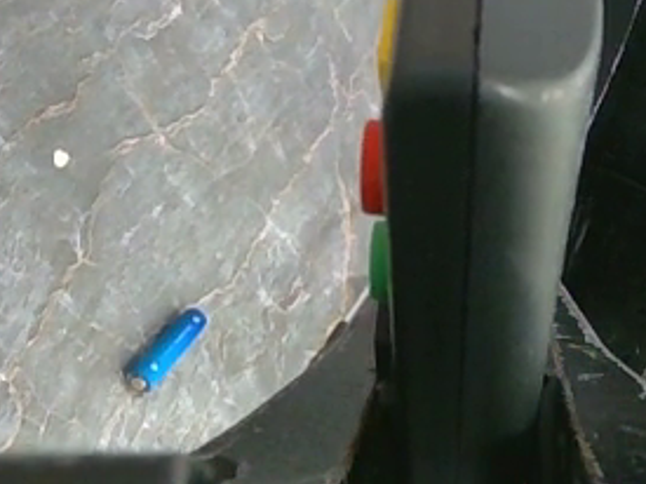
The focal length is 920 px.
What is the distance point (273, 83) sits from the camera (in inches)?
18.61

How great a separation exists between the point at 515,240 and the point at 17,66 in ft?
0.973

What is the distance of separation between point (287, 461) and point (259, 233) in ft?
1.205

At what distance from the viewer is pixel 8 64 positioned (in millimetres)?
327

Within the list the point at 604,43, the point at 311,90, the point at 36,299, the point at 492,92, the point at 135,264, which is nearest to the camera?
the point at 492,92

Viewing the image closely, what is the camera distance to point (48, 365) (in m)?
0.326

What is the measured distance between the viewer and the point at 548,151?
60 millimetres

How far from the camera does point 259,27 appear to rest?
1.537 ft

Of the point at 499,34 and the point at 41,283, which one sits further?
the point at 41,283

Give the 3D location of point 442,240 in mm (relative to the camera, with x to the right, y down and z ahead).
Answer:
(9, 0, 66)

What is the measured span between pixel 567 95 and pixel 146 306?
12.80 inches

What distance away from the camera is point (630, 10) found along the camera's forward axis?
0.176 metres

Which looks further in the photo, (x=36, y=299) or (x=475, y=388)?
(x=36, y=299)

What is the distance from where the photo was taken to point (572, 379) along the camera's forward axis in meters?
0.090

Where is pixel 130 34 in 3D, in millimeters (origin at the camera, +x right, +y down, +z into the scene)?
(-76, -84, 383)

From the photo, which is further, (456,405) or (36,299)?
(36,299)

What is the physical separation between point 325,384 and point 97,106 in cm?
28.7

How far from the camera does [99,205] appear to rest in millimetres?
356

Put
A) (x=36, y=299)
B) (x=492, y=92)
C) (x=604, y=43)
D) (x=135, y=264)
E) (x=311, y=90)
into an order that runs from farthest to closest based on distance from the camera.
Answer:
(x=311, y=90), (x=135, y=264), (x=36, y=299), (x=604, y=43), (x=492, y=92)

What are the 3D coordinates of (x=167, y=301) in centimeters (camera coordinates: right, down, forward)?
(-5.9, 2.3, 38.2)

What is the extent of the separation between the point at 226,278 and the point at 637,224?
0.805 feet

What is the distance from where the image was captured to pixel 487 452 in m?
0.081
